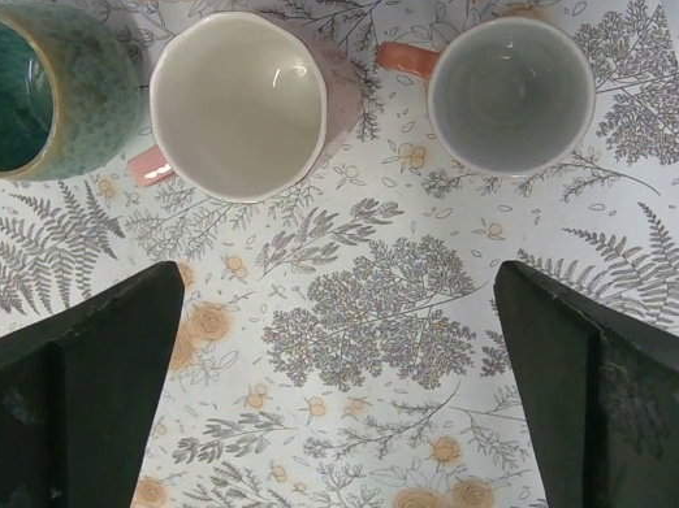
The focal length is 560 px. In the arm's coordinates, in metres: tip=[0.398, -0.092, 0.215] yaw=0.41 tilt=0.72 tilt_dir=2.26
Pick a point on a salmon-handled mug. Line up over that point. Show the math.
Salmon-handled mug: at (509, 73)
Spot straight below the gripper: (419, 171)
Error right in the picture ≈ 0.050 m
Error up in the picture ≈ 0.057 m
Picture right, in the arm's axes = (cos(yaw), sin(yaw)) = (cos(0.41), sin(0.41)) = (0.917, 0.399)
Picture up, in the arm's axes = (-sin(yaw), cos(yaw)) = (-0.399, 0.917)
Move = error right × picture right + error up × picture up = 0.050 × (0.917, 0.399) + 0.057 × (-0.399, 0.917) = (0.023, 0.072) m
Goal = tip + move = (0.398, -0.092) + (0.023, 0.072) = (0.421, -0.020) m
Distance to move = √(0.023² + 0.072²) = 0.076 m
Lined up already (within 0.02 m)? 0.076 ≥ 0.02, so no
